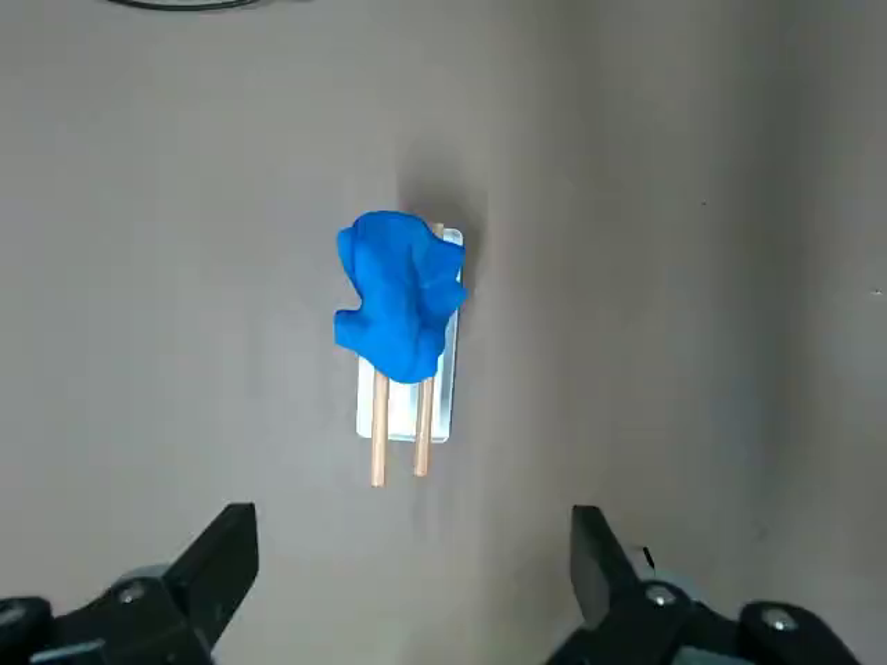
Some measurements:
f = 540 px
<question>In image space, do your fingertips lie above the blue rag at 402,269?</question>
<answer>no</answer>
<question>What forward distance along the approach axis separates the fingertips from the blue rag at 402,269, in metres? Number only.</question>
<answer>0.281</answer>
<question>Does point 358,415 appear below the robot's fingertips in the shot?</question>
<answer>no</answer>
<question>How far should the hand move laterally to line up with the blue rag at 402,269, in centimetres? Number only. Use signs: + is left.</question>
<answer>3.1</answer>
